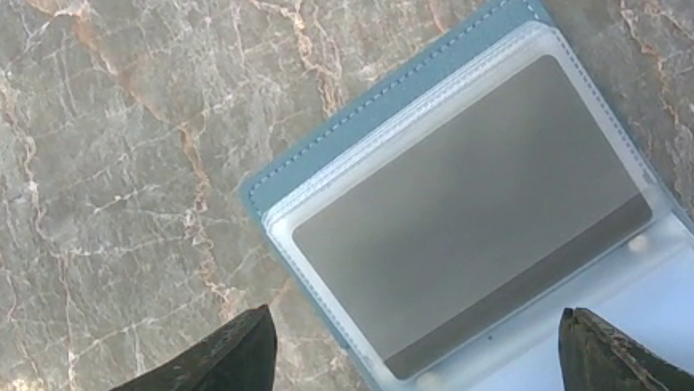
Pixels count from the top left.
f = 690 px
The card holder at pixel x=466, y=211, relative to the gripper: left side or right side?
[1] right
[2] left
1
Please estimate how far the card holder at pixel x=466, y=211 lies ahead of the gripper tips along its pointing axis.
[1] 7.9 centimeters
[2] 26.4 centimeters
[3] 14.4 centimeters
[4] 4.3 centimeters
4
